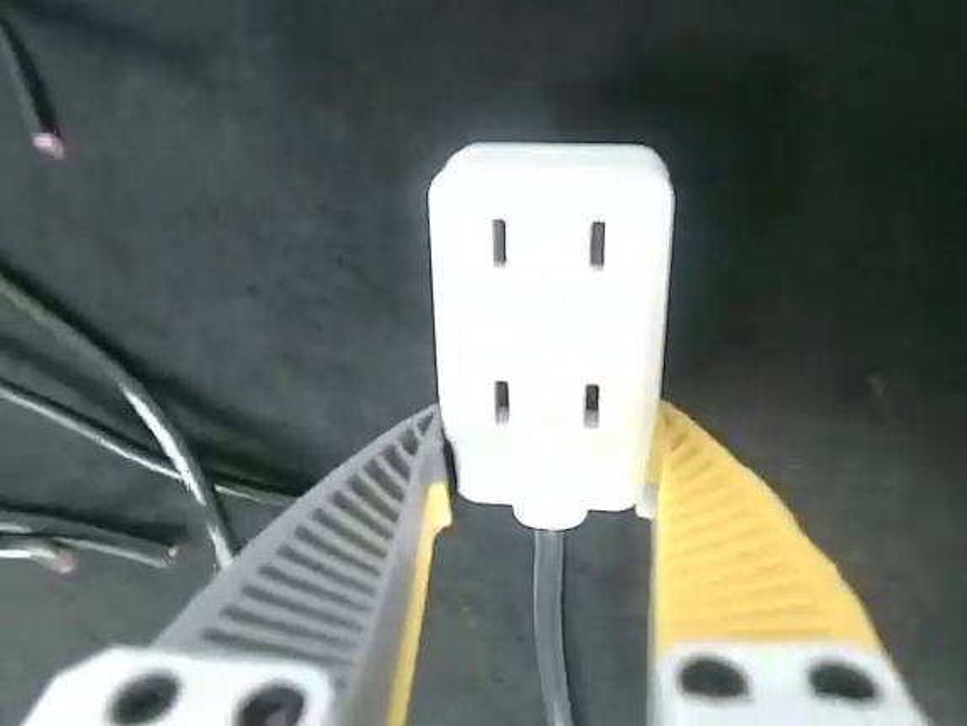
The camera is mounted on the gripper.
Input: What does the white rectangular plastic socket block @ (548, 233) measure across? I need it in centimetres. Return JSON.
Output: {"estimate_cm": 3.2}
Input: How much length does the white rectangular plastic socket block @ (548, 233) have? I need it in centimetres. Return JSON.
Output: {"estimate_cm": 5.7}
